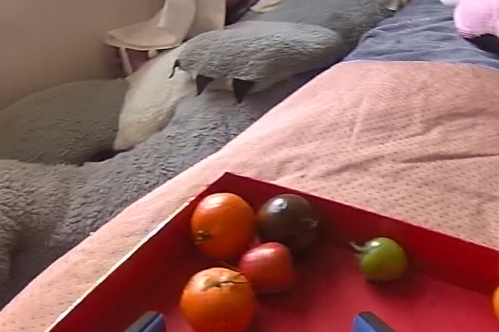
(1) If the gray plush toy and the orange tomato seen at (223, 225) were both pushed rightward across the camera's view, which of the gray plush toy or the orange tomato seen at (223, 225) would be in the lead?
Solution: the orange tomato
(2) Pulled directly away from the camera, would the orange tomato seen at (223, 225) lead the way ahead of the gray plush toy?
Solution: no
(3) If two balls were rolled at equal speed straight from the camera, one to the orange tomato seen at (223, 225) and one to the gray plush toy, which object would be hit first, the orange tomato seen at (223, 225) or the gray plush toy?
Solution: the orange tomato
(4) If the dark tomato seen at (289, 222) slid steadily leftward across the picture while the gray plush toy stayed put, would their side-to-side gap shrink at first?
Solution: yes
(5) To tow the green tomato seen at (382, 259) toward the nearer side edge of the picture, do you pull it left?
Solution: no
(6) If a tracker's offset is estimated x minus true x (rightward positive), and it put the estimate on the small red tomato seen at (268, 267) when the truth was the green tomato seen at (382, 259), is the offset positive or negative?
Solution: negative
